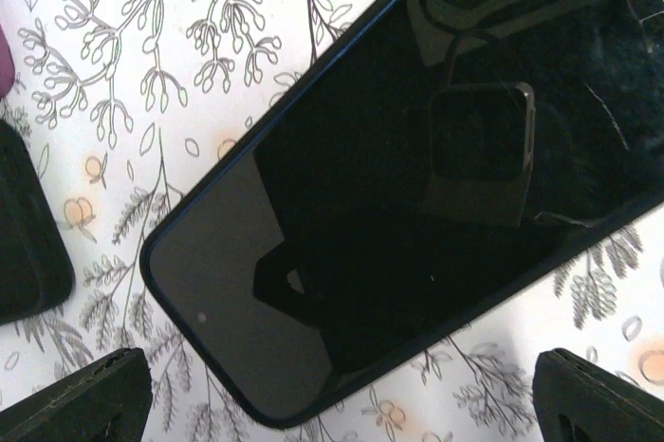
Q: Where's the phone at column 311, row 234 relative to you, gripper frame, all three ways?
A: 0.9 cm to the left; 2.1 cm up; 3.0 cm forward
